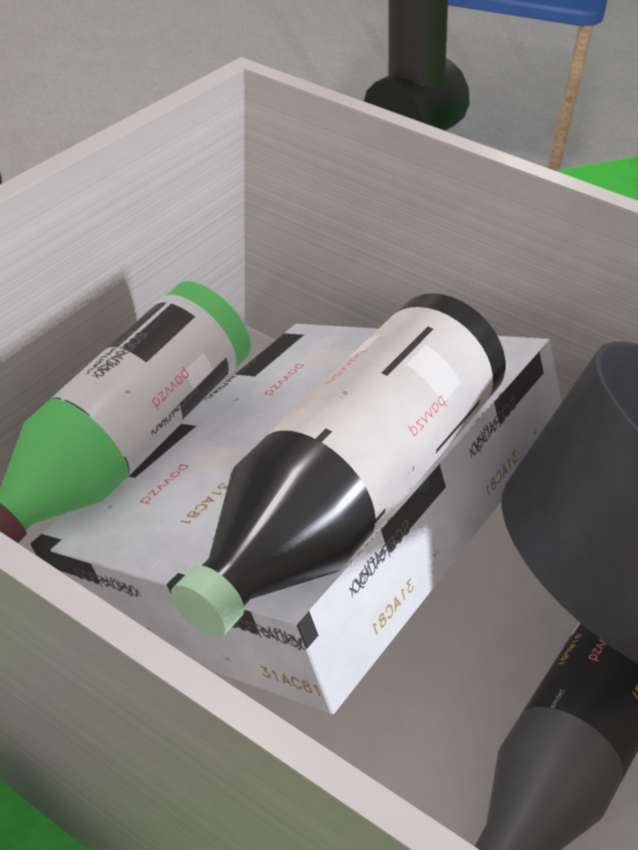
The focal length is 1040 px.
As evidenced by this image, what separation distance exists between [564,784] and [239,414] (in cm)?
29.4

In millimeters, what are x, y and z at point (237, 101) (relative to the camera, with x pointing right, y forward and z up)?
(-55, 705, 219)

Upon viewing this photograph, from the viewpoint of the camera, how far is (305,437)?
0.474 meters

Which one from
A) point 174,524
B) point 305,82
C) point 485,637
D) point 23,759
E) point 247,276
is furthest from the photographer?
point 247,276

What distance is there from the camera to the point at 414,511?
0.537 metres

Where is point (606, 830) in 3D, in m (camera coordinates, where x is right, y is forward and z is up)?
(0.151, 0.549, -0.214)

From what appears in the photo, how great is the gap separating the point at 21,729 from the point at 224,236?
40.3 cm

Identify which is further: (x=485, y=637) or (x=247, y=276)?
(x=247, y=276)

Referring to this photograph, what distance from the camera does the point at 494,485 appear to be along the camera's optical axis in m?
0.599

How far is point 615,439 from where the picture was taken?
495mm

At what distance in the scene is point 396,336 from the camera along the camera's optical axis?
0.527 metres

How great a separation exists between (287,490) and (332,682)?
105mm

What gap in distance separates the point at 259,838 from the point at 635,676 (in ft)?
0.835

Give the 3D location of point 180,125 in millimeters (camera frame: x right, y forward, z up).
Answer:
(-89, 666, 192)

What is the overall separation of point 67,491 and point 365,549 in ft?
0.593

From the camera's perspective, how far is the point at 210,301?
0.638m

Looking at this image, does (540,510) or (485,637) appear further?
(485,637)

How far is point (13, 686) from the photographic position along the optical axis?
45.3 cm

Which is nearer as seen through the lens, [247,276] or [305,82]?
[305,82]

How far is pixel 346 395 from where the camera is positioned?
49.4cm

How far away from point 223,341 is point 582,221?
0.226 metres

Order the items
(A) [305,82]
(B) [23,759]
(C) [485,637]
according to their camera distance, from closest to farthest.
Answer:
(B) [23,759] < (C) [485,637] < (A) [305,82]

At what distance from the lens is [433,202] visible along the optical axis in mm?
665
